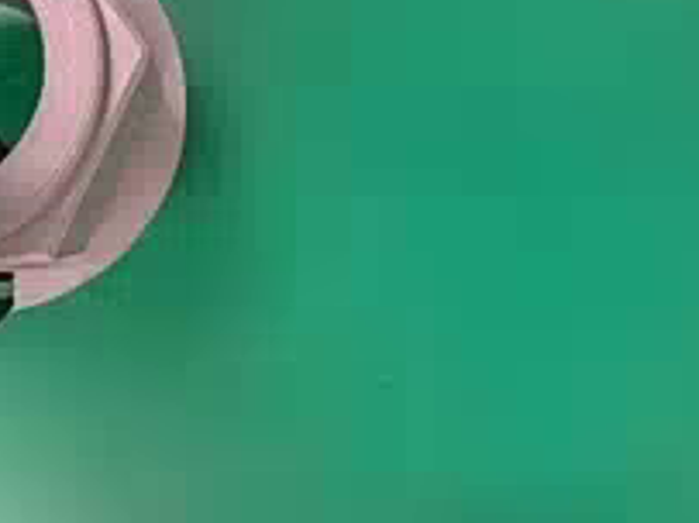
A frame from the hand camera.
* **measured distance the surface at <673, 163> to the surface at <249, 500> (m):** 0.192
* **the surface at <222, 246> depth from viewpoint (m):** 0.251
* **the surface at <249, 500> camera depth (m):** 0.255
